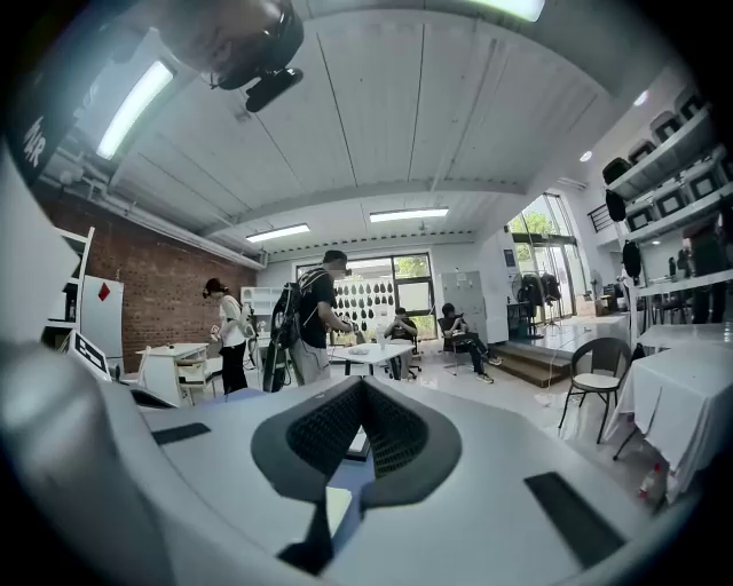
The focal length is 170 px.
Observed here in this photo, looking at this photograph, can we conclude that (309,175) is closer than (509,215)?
Yes

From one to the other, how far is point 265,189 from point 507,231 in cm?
568.5

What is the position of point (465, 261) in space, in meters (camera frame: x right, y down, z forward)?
(2.538, -0.705, 3.926)

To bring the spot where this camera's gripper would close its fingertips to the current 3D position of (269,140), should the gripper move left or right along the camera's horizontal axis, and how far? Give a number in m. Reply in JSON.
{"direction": "left", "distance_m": 0.984}

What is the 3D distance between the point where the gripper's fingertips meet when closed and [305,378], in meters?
1.22

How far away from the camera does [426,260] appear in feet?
14.11

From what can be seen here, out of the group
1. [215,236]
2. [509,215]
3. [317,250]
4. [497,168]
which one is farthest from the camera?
[317,250]

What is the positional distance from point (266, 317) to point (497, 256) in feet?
20.01

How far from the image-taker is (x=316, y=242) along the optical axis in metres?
4.07

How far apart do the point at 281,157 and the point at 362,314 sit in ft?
11.84

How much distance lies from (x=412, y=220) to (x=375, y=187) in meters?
1.37

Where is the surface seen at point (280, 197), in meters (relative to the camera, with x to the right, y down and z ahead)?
(-1.281, -1.417, 2.319)

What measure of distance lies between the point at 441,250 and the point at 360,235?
80.47 inches

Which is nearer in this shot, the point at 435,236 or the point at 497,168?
the point at 497,168

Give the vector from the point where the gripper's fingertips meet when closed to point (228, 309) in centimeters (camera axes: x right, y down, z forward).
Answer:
(-149.5, 16.8, 152.7)

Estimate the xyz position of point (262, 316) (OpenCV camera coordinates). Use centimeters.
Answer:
(-250.4, 66.5, 392.4)

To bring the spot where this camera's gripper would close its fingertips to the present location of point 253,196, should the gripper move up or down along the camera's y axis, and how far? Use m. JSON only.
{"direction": "up", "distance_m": 1.465}

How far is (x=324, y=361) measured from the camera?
117.6cm

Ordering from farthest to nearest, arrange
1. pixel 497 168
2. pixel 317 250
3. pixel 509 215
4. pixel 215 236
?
pixel 317 250 > pixel 215 236 > pixel 509 215 > pixel 497 168

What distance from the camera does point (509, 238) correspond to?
3.82 m

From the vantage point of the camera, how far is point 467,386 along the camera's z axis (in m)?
2.03

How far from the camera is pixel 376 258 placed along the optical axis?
4.47 metres

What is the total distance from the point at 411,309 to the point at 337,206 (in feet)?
9.62

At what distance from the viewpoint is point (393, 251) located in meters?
4.34

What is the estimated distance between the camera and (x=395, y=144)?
1.60m

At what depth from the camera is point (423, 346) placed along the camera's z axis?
3.59 m
